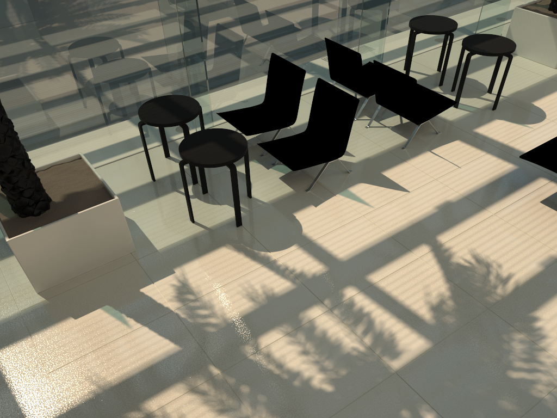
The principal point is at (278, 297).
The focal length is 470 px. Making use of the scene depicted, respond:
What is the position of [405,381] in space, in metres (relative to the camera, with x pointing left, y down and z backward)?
(-1.00, 0.66, -3.72)

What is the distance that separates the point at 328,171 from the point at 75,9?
311cm

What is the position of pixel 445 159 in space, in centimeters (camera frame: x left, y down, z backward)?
(-204, -168, -581)

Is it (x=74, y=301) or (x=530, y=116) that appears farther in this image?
(x=530, y=116)

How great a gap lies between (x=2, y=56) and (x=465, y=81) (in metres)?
6.21

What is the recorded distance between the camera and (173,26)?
5.39 m

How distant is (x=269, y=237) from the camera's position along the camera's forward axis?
4.91 meters

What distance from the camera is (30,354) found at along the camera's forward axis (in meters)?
3.97

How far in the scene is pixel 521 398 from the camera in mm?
3591

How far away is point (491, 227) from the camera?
494 cm

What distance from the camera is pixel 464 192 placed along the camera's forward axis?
5.35 metres

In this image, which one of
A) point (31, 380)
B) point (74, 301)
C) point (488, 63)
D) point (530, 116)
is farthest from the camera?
point (488, 63)

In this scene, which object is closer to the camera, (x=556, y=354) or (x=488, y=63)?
(x=556, y=354)

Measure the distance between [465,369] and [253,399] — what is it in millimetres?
1697

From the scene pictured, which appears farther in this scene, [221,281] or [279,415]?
[221,281]

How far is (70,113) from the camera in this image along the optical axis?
5305 mm

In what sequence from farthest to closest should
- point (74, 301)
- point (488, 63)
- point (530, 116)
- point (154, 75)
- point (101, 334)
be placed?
point (488, 63) > point (530, 116) > point (154, 75) > point (74, 301) > point (101, 334)

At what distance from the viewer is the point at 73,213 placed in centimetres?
425

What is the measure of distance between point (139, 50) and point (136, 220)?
194cm

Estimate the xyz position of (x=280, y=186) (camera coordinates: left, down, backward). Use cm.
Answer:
(-3, -128, -551)

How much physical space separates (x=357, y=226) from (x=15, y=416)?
356 cm

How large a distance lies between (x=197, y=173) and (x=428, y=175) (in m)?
2.76

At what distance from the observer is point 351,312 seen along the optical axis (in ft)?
13.8
